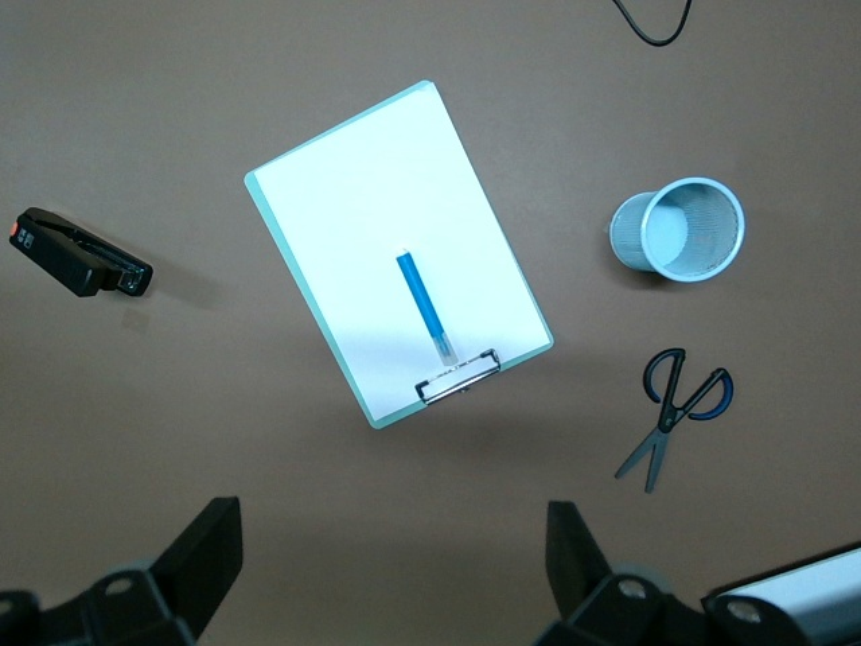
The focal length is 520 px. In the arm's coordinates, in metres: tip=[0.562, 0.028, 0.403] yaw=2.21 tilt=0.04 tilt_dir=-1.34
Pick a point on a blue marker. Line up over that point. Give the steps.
Blue marker: pixel (447, 353)
Going straight down, the gripper lands at: (434, 343)
Error right in the picture ≈ 0.013 m
Error up in the picture ≈ -0.010 m
Picture right, in the arm's axes = (cos(yaw), sin(yaw)) = (cos(2.21), sin(2.21)) = (-0.597, 0.803)
Picture up, in the arm's axes = (-sin(yaw), cos(yaw)) = (-0.803, -0.597)
Move = error right × picture right + error up × picture up = 0.013 × (-0.597, 0.803) + (-0.010) × (-0.803, -0.597) = (0.000, 0.016) m
New position = tip + move = (0.562, 0.028) + (0.000, 0.016) = (0.562, 0.044) m
Length of the move = √(0.000² + 0.016²) = 0.016 m
Lined up to begin with (within 0.02 m)? 0.016 < 0.02, so yes
